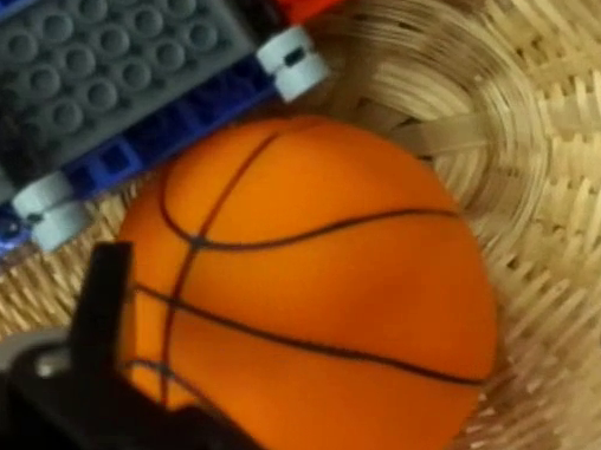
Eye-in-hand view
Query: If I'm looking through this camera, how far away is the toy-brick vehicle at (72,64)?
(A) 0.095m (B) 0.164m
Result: B
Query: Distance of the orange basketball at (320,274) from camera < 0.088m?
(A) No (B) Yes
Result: A
